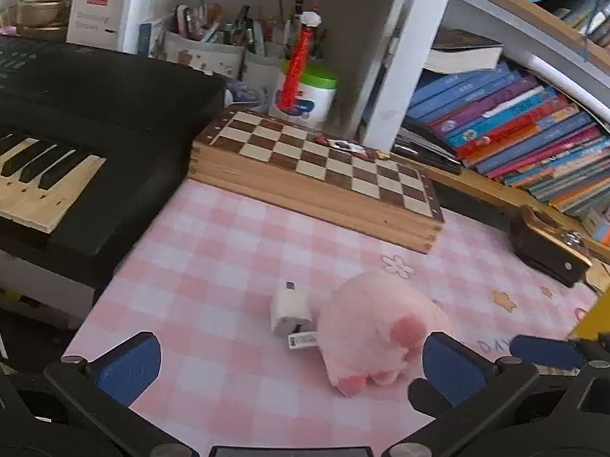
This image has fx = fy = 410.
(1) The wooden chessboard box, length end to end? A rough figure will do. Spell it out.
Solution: two hundred eighty millimetres
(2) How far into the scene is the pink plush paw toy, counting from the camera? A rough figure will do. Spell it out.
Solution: two hundred forty-four millimetres
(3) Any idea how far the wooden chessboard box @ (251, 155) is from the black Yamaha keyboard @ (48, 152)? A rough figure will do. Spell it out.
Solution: two hundred twenty millimetres
